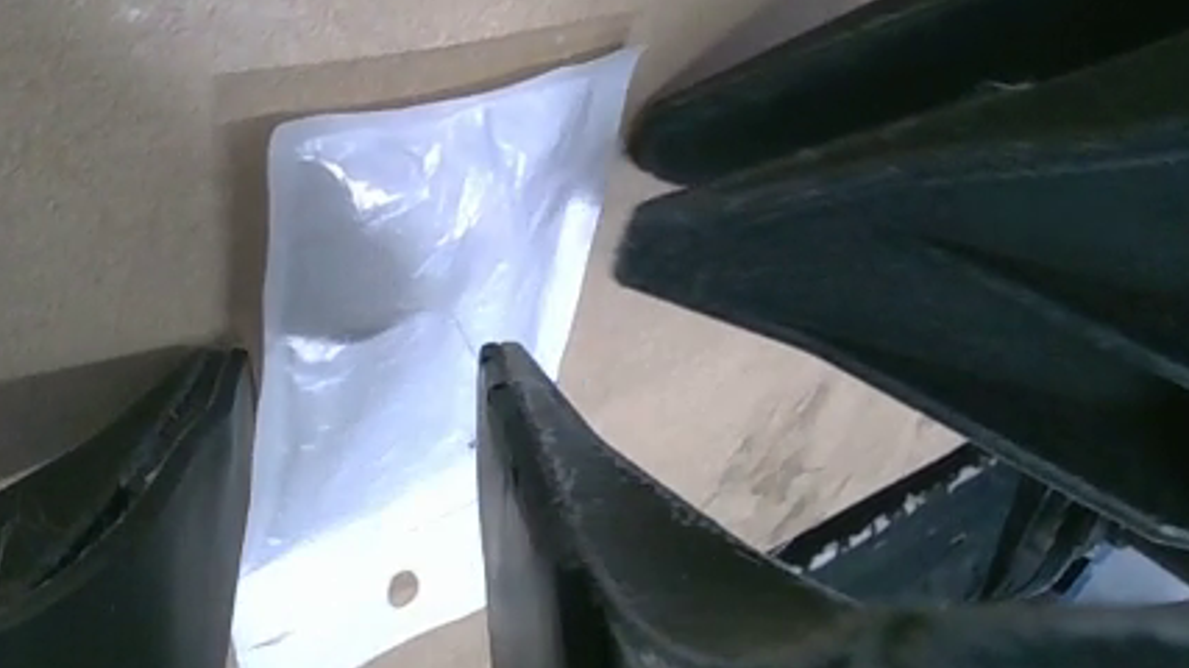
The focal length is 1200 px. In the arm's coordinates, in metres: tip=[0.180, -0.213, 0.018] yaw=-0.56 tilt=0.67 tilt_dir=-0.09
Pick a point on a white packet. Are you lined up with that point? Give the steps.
White packet: pixel (432, 196)
Where the gripper would land, going straight down: (318, 329)
Error right in the picture ~ 0.017 m
Error up in the picture ~ 0.014 m
Picture right, in the arm's axes = (cos(yaw), sin(yaw)) = (cos(-0.56), sin(-0.56)) = (0.847, -0.531)
Picture up, in the arm's axes = (-sin(yaw), cos(yaw)) = (0.531, 0.847)
Move = error right * picture right + error up * picture up = 0.017 * (0.847, -0.531) + 0.014 * (0.531, 0.847) = (0.022, 0.003) m
Target = tip + move = (0.180, -0.213) + (0.022, 0.003) = (0.202, -0.210) m
Distance to move = sqrt(0.022**2 + 0.003**2) = 0.022 m
Lined up (within 0.02 m)? 0.022 >= 0.02, so no
